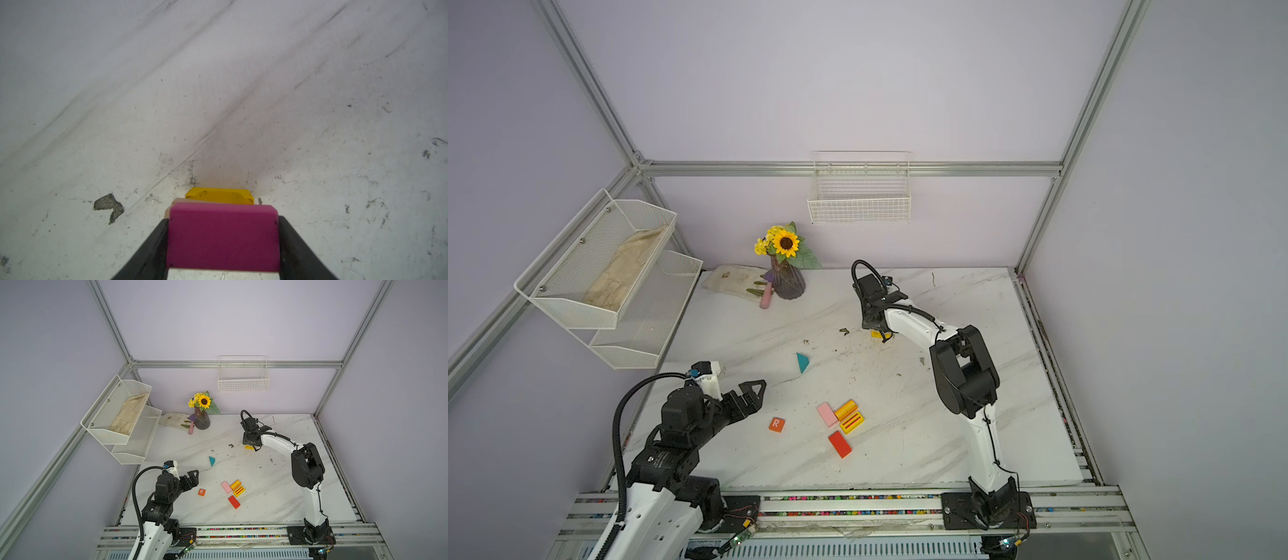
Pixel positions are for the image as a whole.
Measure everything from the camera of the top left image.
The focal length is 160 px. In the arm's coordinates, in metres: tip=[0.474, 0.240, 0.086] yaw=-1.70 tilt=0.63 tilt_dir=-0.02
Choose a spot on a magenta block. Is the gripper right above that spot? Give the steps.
Magenta block: pixel (222, 237)
Where the gripper would land: (219, 225)
Offset right in the picture ≈ 0.003 m
Offset up in the picture ≈ -0.003 m
Picture right, in the arm's axes = (cos(yaw), sin(yaw)) = (cos(-1.70), sin(-1.70)) = (-0.129, -0.992)
Picture up, in the arm's axes = (-sin(yaw), cos(yaw)) = (0.992, -0.129)
Move = offset right * picture right + offset up * picture up = 0.003 * (-0.129, -0.992) + (-0.003) * (0.992, -0.129) = (-0.003, -0.003) m
Goal = tip + move = (0.474, 0.240) + (-0.003, -0.003) = (0.471, 0.237) m
Distance to move = sqrt((-0.003)^2 + (-0.003)^2) = 0.004 m
Lined up (within 0.02 m)? 0.004 < 0.02, so yes
